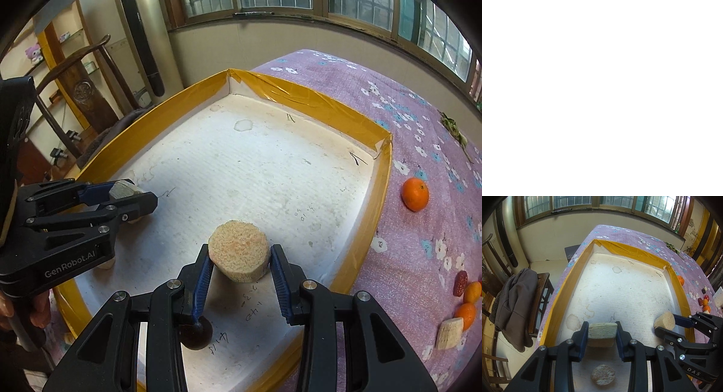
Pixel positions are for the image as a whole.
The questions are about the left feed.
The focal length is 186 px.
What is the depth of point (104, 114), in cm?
56.7
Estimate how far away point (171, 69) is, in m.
1.314
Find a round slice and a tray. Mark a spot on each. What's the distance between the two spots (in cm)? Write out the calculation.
Round slice: pixel (240, 254), depth: about 10.1 cm
Tray: pixel (374, 207), depth: about 10.9 cm
Difference across the image: about 10.1 cm
Depth difference = 10.9 - 10.1 = 0.8 cm
Distance = sqrt(difference across the image^2 + depth difference^2) = sqrt(10.1^2 + 0.8^2) = 10.1 cm
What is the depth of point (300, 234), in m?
0.137
